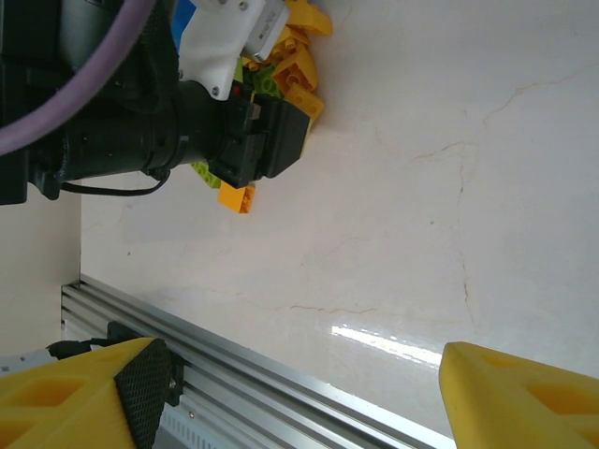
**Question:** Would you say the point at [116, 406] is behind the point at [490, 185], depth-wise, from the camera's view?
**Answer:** No.

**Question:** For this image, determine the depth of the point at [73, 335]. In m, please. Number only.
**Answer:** 0.72

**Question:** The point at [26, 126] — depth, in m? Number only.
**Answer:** 0.14

